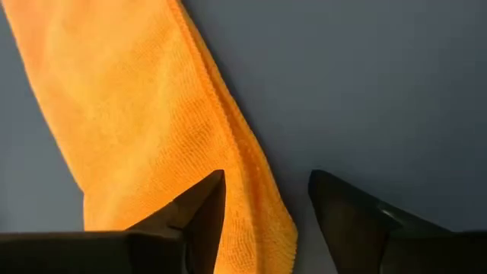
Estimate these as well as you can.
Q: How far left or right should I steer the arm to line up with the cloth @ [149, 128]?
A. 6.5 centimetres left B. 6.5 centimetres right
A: A
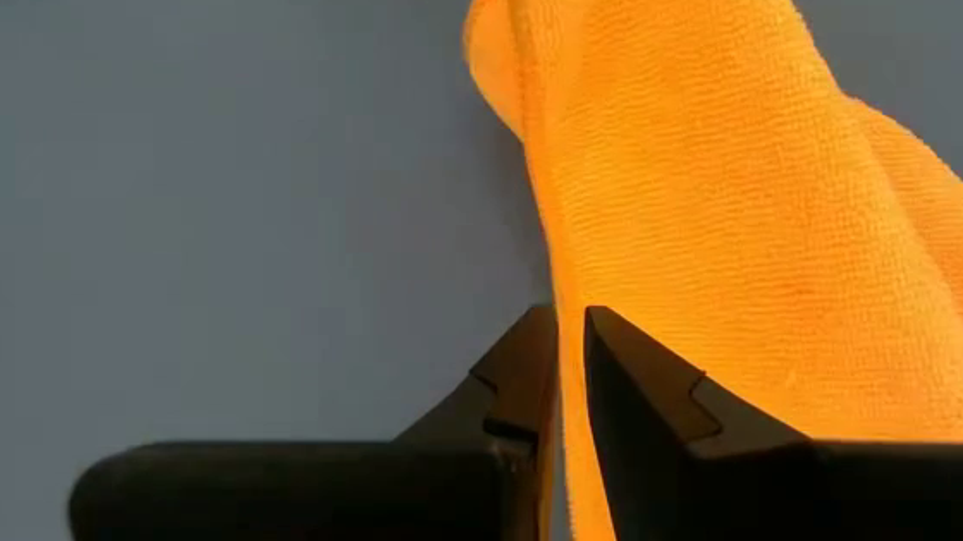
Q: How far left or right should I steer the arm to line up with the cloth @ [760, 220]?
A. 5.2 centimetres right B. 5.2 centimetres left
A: A
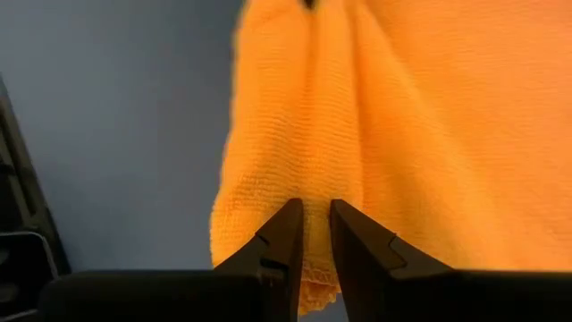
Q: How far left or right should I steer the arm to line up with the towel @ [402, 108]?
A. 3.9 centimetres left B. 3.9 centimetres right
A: B
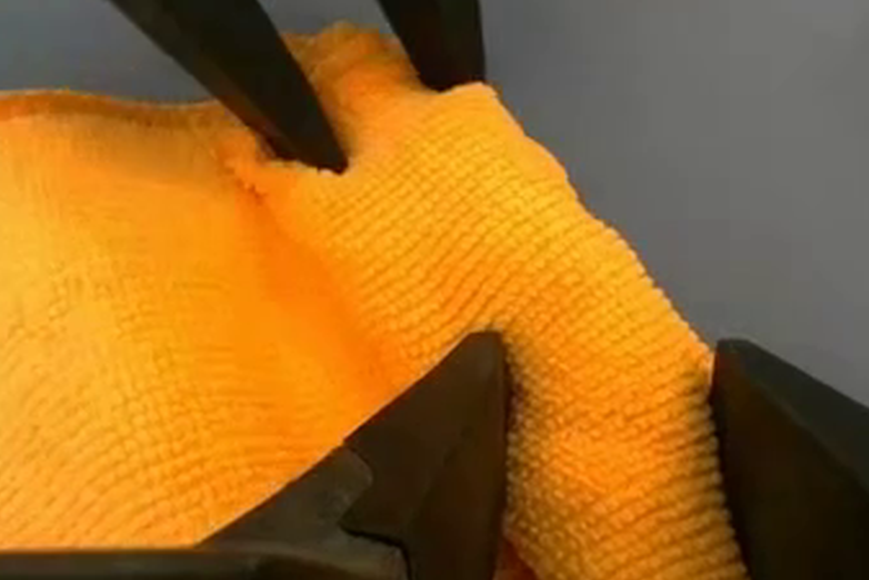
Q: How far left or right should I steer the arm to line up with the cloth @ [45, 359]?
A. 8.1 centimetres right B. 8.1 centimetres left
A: B
